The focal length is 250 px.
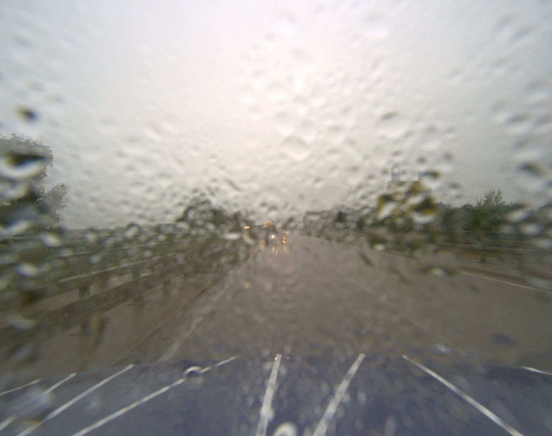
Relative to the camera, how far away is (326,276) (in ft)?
27.6

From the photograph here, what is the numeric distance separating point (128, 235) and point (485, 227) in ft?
82.3

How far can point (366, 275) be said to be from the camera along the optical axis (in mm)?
8370

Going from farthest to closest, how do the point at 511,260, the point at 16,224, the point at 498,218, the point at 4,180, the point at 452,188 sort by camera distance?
the point at 498,218 → the point at 452,188 → the point at 16,224 → the point at 4,180 → the point at 511,260

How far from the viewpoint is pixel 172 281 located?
19.1 ft

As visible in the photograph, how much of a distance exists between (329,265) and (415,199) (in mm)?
9826

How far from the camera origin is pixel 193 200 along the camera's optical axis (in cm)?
3059

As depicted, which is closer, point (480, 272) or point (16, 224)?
point (480, 272)

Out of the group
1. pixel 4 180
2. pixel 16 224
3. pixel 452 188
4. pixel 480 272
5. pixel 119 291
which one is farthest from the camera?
pixel 452 188

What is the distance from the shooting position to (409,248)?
12.1 metres

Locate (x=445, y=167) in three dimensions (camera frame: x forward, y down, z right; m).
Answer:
(15.61, -3.16, 10.77)

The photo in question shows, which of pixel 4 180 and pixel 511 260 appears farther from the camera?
pixel 4 180

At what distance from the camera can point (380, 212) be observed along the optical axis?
17.1 meters

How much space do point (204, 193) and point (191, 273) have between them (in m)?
25.1

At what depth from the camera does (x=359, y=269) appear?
30.9 ft

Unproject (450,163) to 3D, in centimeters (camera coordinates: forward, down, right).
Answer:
(1552, -339, 1096)

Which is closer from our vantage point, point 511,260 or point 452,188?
point 511,260

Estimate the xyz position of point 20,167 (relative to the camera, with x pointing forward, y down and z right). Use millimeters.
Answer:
(10414, -2032, -10453)

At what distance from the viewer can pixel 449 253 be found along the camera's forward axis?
9.61m

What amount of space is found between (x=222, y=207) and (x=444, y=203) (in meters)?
33.1

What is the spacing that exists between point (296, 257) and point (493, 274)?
8.88 metres

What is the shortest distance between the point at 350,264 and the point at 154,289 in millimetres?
8388

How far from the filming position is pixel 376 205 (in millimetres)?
17235
